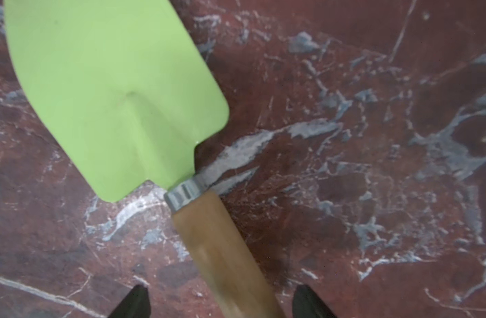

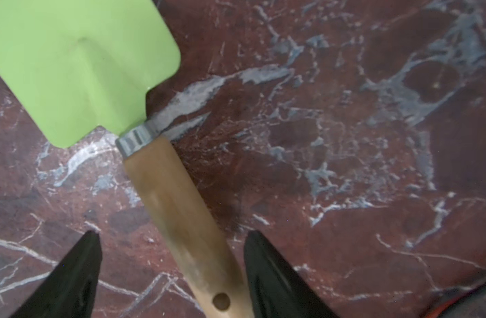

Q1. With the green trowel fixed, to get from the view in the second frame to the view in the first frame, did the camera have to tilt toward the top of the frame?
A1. Yes

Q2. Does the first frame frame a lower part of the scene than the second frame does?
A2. No

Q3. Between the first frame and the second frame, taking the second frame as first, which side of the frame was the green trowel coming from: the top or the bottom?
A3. The top

